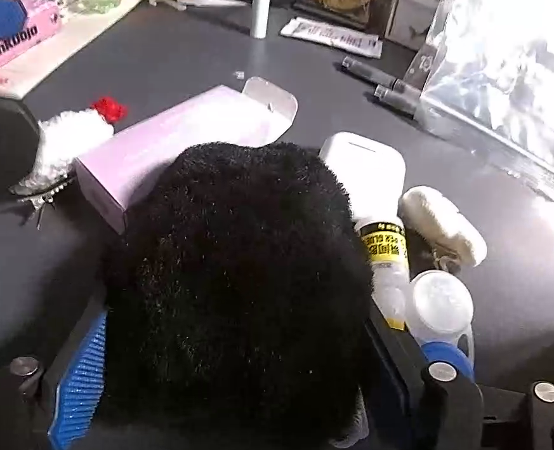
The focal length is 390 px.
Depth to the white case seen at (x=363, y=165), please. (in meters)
0.175 meters.

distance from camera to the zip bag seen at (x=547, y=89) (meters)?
0.204 meters.

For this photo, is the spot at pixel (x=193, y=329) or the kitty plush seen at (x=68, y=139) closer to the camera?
The spot at pixel (x=193, y=329).

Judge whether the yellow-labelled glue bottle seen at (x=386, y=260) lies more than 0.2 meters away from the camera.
No.

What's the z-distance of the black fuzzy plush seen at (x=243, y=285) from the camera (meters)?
0.097 meters.

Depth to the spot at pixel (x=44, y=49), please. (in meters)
0.240 meters.

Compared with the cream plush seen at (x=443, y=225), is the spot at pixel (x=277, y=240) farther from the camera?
No.

